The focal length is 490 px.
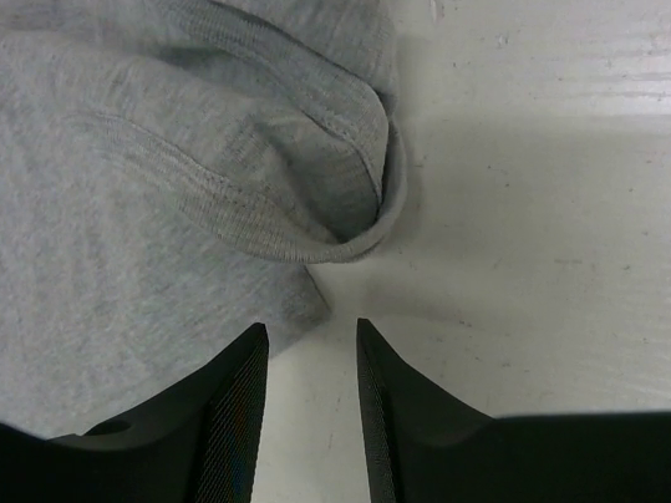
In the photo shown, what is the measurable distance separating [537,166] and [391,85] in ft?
0.140

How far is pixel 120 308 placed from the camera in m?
0.218

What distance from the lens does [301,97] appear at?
0.384 feet

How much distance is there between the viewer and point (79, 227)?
225 millimetres

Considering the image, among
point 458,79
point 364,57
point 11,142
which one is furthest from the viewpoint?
point 11,142

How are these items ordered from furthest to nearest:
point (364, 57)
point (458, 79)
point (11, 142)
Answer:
point (11, 142) → point (458, 79) → point (364, 57)

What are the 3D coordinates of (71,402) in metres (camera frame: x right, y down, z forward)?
(-0.140, 0.080, 0.253)

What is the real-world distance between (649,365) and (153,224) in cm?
17.3

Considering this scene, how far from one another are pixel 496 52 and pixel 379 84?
0.035 metres

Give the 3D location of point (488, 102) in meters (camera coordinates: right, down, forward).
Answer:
(0.040, -0.039, 0.129)

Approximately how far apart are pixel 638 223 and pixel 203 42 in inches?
4.50

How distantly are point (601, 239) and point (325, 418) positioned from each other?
0.345 feet

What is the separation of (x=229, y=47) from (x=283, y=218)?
0.045 m

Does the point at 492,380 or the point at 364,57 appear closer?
the point at 364,57

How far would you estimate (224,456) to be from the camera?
9.5 centimetres

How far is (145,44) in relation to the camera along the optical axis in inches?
5.26

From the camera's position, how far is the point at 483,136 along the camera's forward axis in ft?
0.429

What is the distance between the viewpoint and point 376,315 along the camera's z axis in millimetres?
154

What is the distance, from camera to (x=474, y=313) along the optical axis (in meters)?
0.138

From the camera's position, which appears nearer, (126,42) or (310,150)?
(310,150)

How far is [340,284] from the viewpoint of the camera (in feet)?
0.522

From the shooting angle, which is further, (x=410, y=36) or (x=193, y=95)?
(x=410, y=36)

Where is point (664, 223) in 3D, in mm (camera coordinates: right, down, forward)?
(76, -6, 114)
